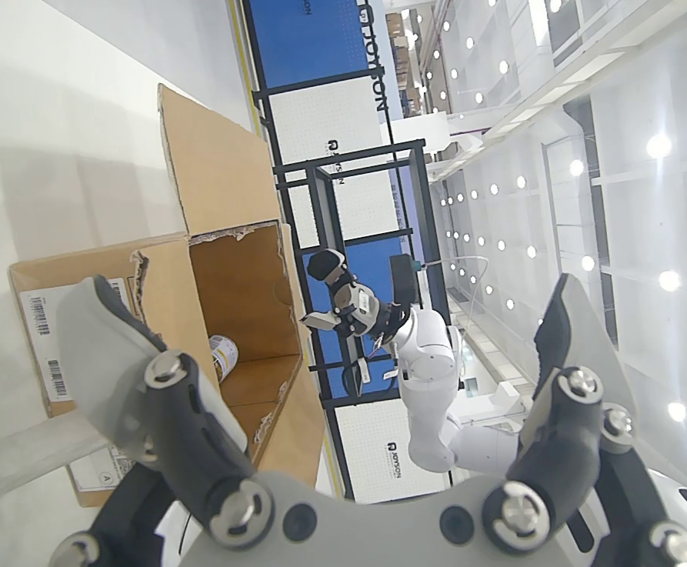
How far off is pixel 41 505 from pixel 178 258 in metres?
0.255

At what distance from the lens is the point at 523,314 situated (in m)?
6.444

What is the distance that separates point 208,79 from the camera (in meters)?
2.389

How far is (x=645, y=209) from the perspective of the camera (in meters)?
4.008

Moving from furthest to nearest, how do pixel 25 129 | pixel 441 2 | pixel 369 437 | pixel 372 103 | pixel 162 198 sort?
pixel 441 2
pixel 369 437
pixel 372 103
pixel 162 198
pixel 25 129

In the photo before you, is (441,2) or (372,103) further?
(441,2)

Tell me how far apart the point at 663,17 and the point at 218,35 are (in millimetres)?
4286

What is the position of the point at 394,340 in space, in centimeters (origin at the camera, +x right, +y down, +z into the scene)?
(7.8, 8.7, 56.3)

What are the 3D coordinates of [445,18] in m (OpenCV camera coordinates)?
(1.722, -4.515, 5.801)

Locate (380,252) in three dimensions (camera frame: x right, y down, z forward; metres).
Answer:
(0.341, -0.284, 3.385)

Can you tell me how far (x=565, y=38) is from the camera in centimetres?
421.3

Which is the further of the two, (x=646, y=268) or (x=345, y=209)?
(x=646, y=268)

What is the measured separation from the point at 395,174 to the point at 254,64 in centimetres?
161.1

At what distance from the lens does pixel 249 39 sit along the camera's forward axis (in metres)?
3.193

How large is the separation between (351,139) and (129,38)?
6.432ft

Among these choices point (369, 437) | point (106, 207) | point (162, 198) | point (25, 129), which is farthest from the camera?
point (369, 437)

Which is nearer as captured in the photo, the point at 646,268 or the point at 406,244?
the point at 406,244

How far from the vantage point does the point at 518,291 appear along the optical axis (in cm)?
647.3

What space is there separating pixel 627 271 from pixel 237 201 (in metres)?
5.501

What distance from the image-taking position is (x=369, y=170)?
1.440 meters

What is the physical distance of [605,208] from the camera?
178.17 inches

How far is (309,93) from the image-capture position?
10.542 feet

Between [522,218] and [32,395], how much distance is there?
6623 mm
